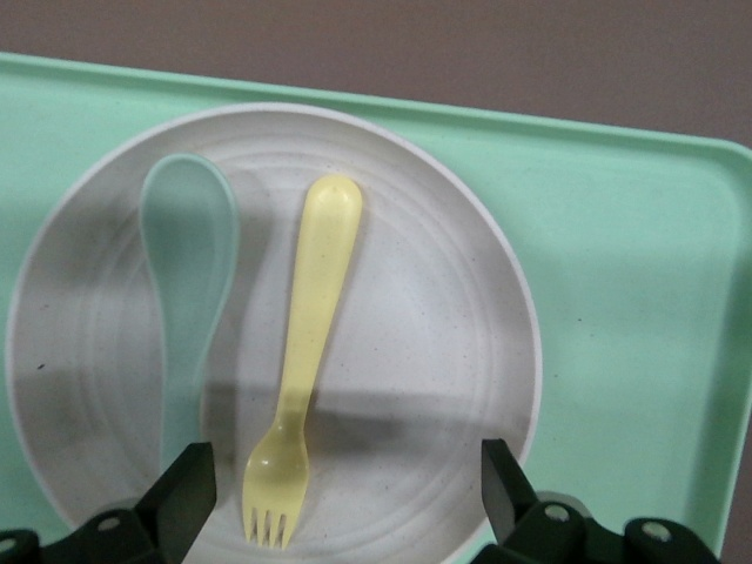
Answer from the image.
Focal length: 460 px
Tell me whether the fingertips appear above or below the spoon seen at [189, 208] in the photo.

In the photo, the fingertips are below the spoon seen at [189, 208].

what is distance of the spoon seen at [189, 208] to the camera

Approximately 17.0 cm.

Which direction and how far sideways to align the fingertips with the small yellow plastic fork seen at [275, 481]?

Should be 3.1 cm to the left.

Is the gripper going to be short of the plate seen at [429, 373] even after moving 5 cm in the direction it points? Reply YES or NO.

NO

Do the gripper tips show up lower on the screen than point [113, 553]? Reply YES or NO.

NO.

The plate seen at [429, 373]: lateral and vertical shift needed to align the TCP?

Adjust 3.2 cm to the right and 1.9 cm up.

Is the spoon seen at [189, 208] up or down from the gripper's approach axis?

In the tool frame, pointing straight at the spoon seen at [189, 208] requires the gripper to move up.

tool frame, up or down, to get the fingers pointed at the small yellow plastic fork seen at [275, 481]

In the gripper's frame, pointing straight at the small yellow plastic fork seen at [275, 481] requires the gripper to move down.

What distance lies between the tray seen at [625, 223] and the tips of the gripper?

Looks like 14.3 cm.

